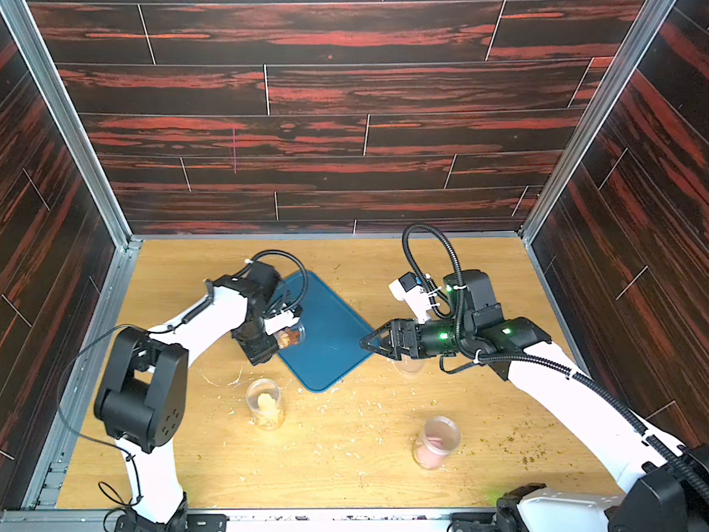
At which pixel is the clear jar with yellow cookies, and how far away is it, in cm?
(264, 397), 86.2 cm
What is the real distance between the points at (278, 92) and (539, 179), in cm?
72.2
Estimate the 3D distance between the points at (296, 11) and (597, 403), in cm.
78.7
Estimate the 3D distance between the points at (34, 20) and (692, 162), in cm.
122.1
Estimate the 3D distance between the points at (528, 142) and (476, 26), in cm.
34.5
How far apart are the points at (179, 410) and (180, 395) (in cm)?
2.5
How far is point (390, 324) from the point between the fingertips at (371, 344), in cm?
9.9
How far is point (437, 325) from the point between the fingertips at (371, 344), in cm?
13.4
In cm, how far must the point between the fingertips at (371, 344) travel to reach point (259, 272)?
24.5
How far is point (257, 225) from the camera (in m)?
1.226
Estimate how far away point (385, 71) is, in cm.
87.4
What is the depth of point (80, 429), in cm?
88.3
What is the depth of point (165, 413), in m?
0.495
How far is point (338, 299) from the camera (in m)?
1.078
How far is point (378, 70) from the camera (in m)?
0.869
